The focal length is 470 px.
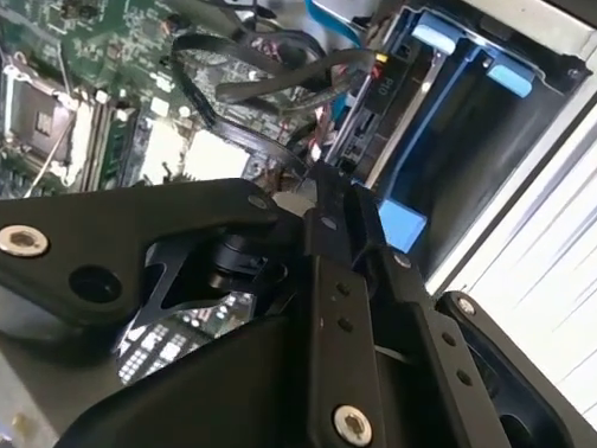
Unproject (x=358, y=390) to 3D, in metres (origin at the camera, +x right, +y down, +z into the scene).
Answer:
(0.009, 0.025, 0.072)

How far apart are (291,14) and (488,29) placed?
18.4 centimetres

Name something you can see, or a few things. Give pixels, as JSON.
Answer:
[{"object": "disk", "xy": [437, 91]}]

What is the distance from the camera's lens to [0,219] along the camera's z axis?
2.91 inches

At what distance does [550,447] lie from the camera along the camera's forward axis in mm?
87

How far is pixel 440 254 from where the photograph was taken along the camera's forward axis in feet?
0.71

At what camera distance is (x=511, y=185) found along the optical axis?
0.17m

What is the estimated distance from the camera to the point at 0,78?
0.40 meters

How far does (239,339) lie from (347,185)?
0.284 ft

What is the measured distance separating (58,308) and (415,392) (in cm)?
6.0

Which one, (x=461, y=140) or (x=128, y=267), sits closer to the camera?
(x=128, y=267)

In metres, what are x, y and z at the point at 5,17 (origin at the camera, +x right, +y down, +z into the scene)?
(-0.230, -0.162, 0.373)

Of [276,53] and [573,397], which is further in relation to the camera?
[573,397]

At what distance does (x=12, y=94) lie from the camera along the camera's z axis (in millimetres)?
405

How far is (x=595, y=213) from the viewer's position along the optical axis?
0.33 meters

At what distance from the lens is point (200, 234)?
0.10 m

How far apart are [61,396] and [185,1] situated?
328 mm
